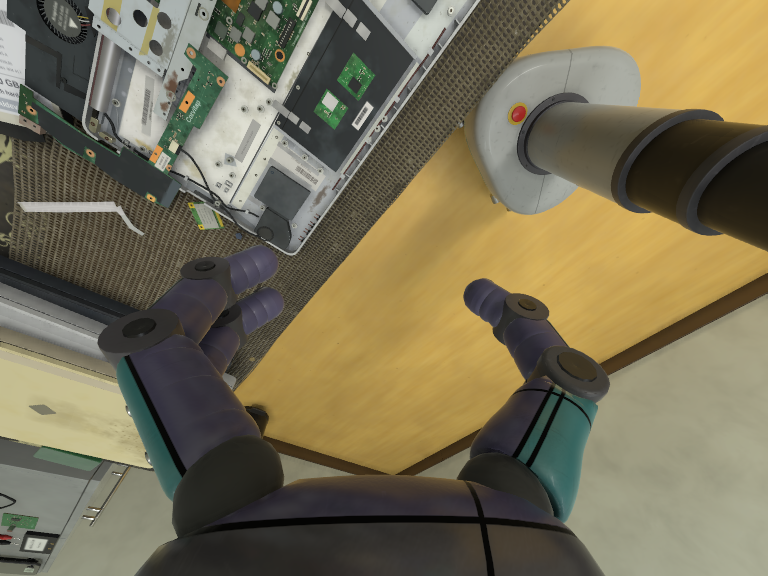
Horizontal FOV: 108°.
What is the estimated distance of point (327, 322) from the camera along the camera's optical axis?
141.2cm

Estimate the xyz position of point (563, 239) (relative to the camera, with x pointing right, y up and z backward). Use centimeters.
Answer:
(76.9, 20.8, -119.0)

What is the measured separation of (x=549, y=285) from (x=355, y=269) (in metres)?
0.927

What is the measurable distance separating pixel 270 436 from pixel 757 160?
8.081 ft

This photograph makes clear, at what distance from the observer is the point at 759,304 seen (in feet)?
4.315

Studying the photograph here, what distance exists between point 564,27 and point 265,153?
1031mm

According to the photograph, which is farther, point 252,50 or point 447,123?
point 447,123

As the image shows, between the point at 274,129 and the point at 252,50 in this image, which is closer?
the point at 252,50

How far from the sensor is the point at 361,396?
1.795 m

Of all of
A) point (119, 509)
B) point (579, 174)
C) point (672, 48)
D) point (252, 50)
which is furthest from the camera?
point (119, 509)

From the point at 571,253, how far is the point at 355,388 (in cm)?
137.6

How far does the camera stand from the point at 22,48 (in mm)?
209

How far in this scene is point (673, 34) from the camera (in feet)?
2.665

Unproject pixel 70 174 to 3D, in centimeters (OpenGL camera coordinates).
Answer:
(-30.5, 11.0, -27.0)

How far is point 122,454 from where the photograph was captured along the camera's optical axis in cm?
44.4

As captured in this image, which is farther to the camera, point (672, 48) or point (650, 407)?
point (650, 407)

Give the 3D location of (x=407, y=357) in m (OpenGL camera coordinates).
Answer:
(0.135, -0.398, -1.592)

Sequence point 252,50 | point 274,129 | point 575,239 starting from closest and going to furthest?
point 252,50 → point 274,129 → point 575,239

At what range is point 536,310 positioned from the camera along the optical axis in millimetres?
78

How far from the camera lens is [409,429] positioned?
6.765 feet

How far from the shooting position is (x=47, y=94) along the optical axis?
224mm

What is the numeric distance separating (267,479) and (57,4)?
1.146 ft

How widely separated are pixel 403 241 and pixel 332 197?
2.949 ft
